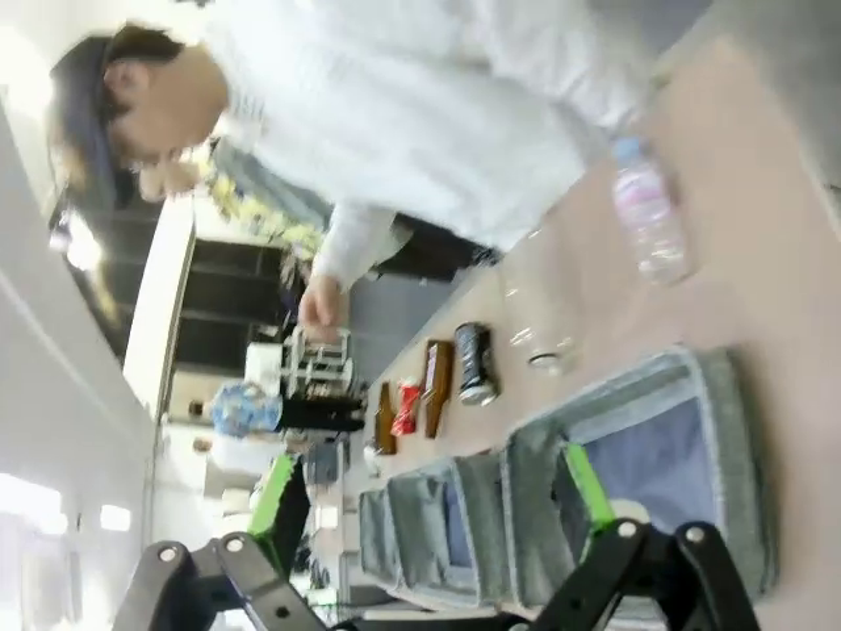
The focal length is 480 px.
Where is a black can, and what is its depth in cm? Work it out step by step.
Location: (477, 391)
Endpoints: (474, 322), (479, 404)
Apparent size = sqrt((479 - 474)^2 + (404 - 322)^2) = 82 px
Actual size: about 13.4 cm
Depth = focal length * actual size / apparent size = 480 * 13.4 / 82 = 78.4 cm
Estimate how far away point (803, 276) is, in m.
0.292
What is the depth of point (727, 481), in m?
0.272
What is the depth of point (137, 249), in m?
4.120
